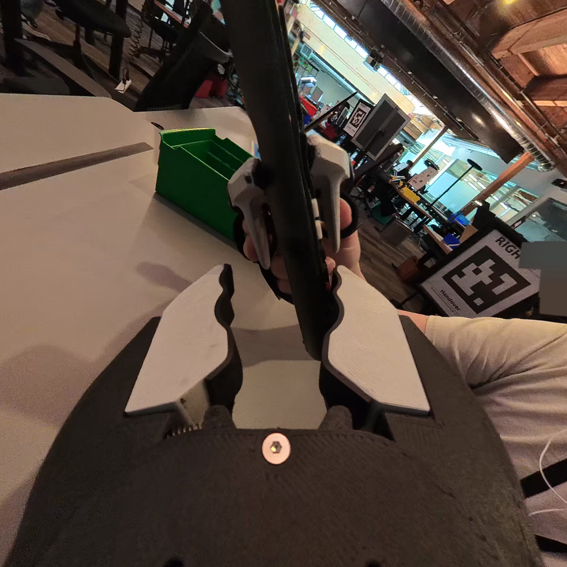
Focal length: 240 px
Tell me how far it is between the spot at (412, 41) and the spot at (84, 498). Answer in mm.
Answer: 6926
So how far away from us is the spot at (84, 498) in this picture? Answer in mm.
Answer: 45
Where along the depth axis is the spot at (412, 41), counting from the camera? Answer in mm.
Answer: 4531
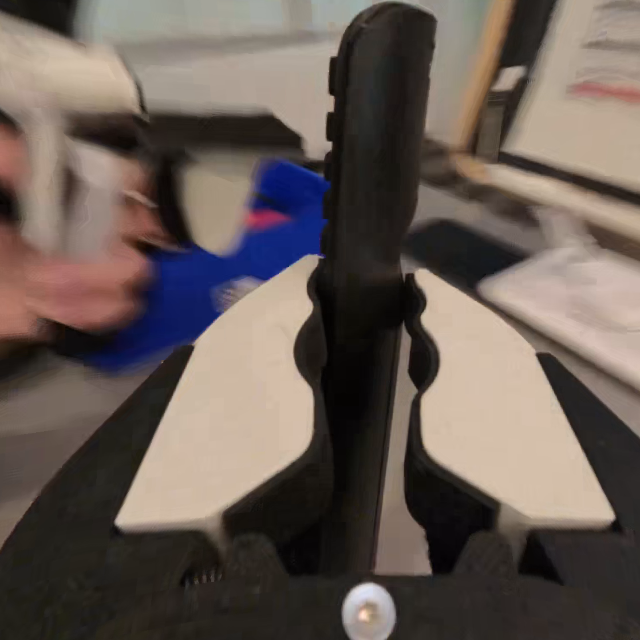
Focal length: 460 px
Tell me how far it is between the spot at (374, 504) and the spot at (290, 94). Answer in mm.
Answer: 3211
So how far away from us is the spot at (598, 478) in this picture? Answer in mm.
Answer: 66
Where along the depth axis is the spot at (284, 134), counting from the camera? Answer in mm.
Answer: 182
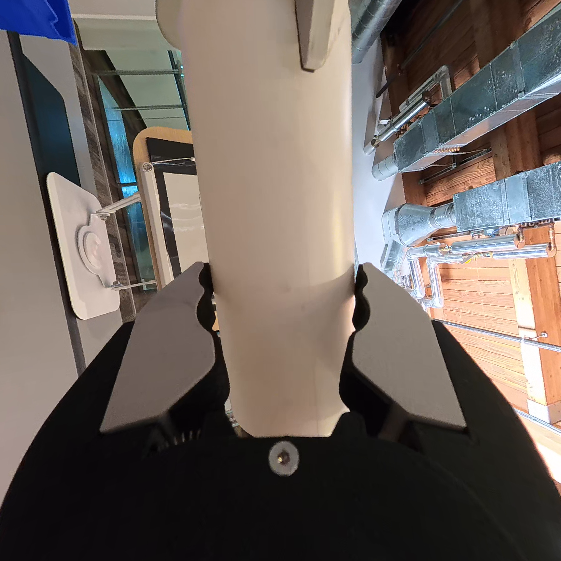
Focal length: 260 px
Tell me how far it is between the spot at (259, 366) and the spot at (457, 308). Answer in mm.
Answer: 3589
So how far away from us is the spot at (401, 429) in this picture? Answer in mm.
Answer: 62
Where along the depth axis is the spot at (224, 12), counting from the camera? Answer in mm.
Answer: 81
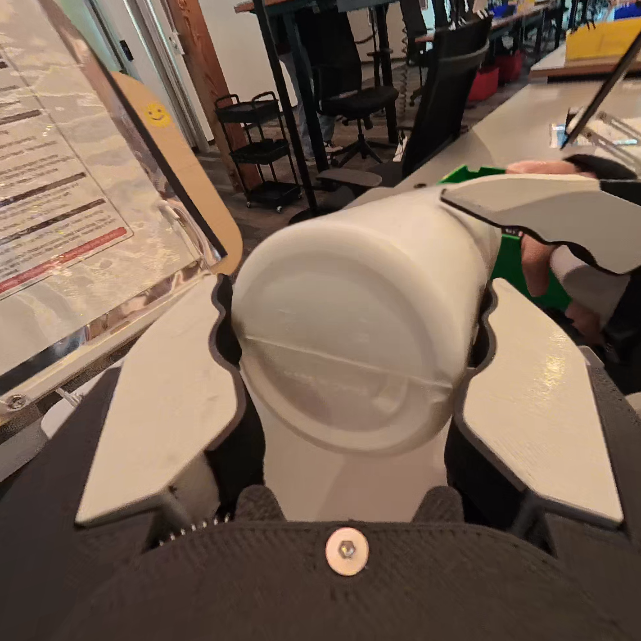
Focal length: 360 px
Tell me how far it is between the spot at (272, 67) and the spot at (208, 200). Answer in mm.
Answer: 1703
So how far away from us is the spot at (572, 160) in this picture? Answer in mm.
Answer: 178
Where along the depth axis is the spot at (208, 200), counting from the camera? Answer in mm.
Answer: 436
